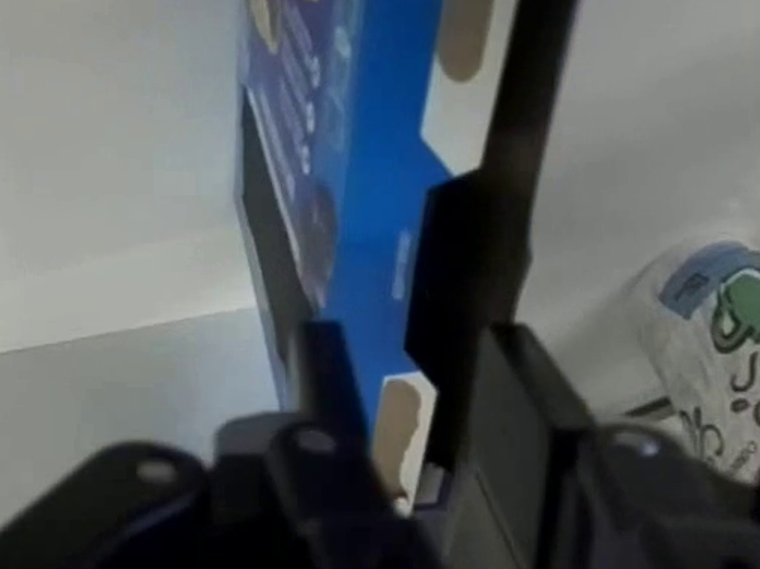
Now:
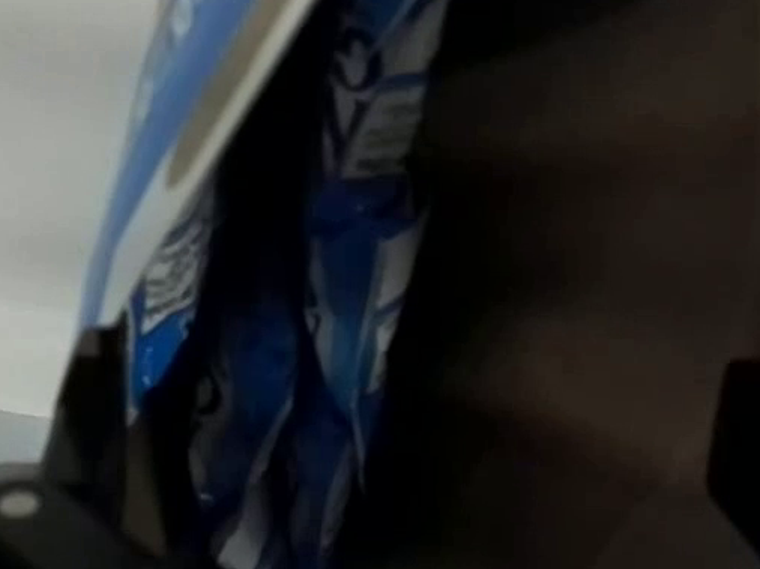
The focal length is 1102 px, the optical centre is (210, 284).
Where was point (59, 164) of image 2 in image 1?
[201, 117]
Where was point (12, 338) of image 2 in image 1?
[208, 257]
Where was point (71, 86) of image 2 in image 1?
[191, 56]
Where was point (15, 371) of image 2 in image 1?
[218, 280]
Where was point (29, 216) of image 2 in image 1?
[191, 163]
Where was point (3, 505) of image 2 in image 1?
on the gripper
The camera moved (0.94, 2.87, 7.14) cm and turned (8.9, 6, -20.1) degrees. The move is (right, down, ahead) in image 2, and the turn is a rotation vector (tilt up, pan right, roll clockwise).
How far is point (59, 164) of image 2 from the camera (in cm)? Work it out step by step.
Same point in image 1: (201, 117)
Lens distortion: small
Without the rotation = (201, 117) rotated by (-8.9, -6, 20.1) degrees = (116, 273)
Parallax in y = 273 - 164 = 109 px
Pixels from centre = 273 - 284 = -11 px
Depth = (focal length * move down - pixels from centre * move ahead) / parallax = (1102 * 2.87 - (-11) * 7.14) / 109 = (3162.74 - (-78.54)) / 109 = 3241.28 / 109 = 29.7 cm
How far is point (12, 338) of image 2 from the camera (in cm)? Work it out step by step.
Same point in image 1: (208, 257)
Lens distortion: small
Without the rotation = (208, 257) rotated by (-8.9, -6, 20.1) degrees = (73, 407)
Parallax in y = 407 - 338 = 69 px
Pixels from centre = 407 - 284 = 123 px
Depth = (focal length * move down - pixels from centre * move ahead) / parallax = (1102 * 2.87 - 123 * 7.14) / 69 = (3162.74 - 878.22) / 69 = 2284.52 / 69 = 33.1 cm
